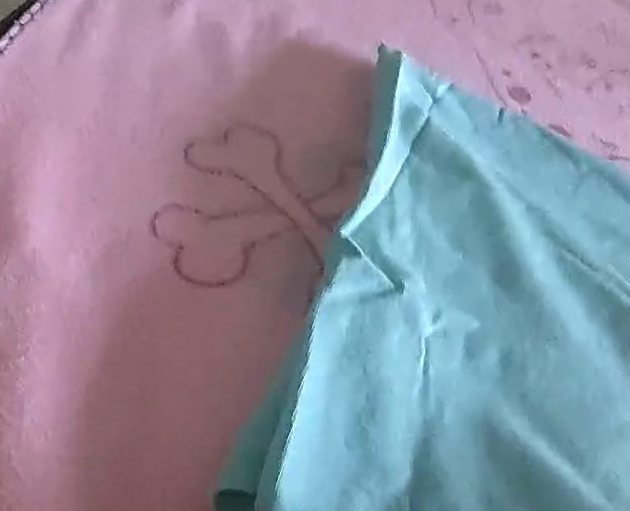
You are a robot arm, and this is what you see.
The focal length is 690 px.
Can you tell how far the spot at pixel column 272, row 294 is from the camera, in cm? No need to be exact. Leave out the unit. 20
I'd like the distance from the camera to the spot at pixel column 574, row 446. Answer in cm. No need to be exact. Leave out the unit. 20
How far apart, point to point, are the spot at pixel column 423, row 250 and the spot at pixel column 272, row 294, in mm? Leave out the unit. 55
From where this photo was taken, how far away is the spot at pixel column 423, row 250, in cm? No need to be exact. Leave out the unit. 23
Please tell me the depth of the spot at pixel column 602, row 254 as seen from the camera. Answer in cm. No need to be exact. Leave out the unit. 27
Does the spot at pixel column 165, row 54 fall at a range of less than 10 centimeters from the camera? No.
